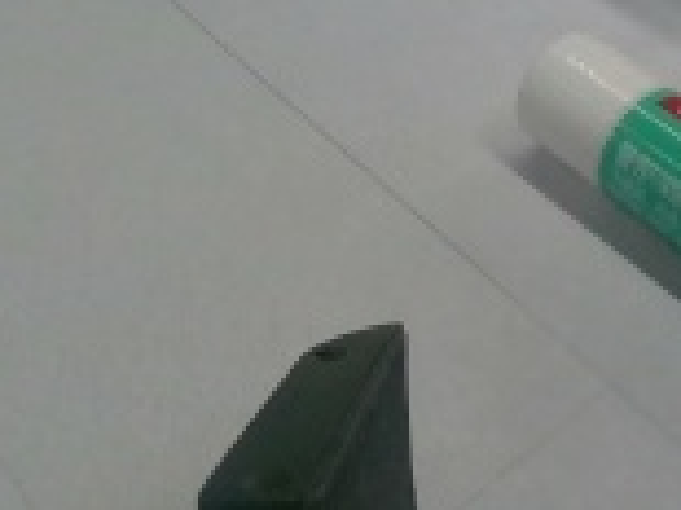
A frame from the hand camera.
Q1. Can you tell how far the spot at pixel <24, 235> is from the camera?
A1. 22.7 cm

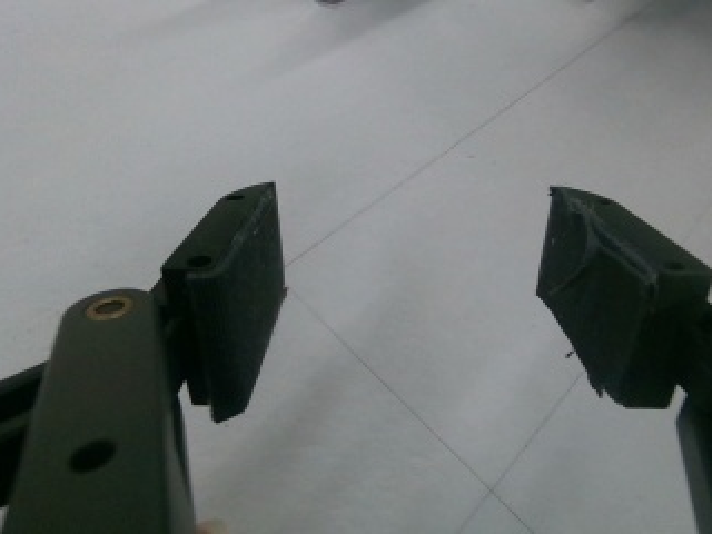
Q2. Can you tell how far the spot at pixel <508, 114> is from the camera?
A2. 21.1 cm

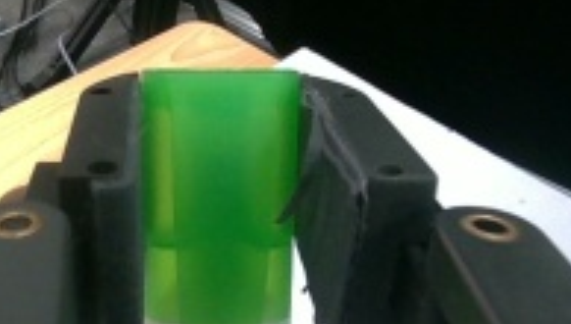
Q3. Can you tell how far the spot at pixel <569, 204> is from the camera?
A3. 43.8 cm

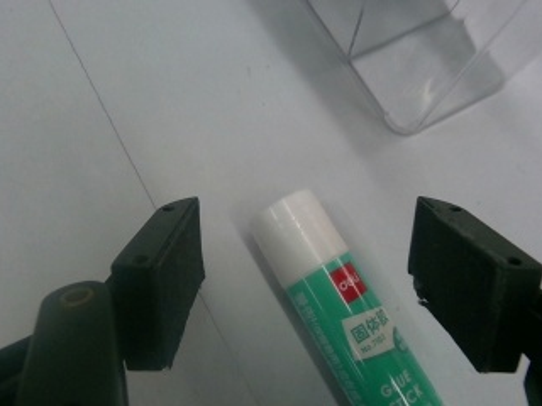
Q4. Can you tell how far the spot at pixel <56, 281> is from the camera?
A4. 13.7 cm

